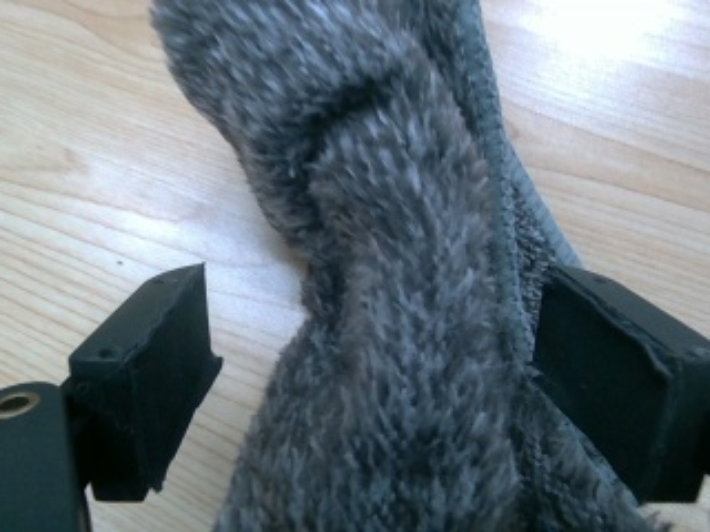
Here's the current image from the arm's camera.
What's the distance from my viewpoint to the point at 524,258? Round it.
12 cm
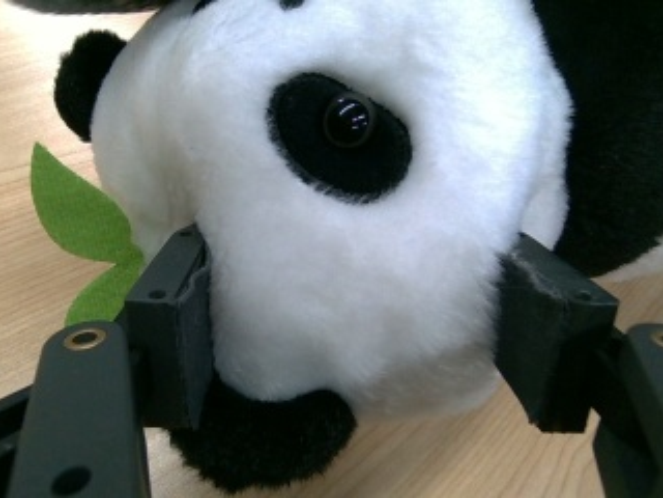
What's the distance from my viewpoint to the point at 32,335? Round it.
14 cm
